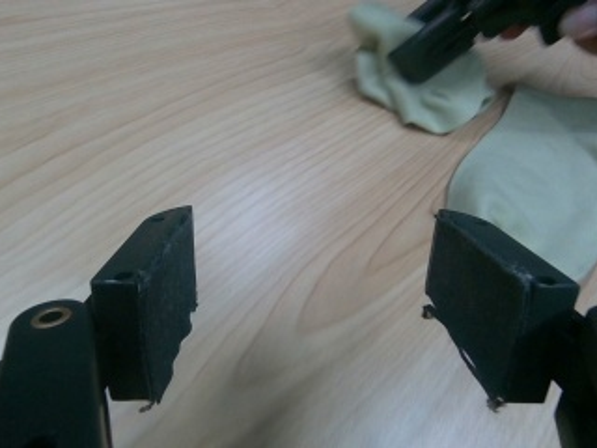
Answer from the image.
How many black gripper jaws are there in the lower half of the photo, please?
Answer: Two.
Please report the distance between the lens and the spot at x=430, y=99. Answer in mm.
Answer: 231
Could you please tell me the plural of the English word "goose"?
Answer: Geese.
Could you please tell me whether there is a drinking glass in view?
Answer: No, there isn't.
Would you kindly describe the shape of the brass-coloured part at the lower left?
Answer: It is a round ring.
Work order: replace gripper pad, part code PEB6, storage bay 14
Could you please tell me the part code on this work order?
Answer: PEB6
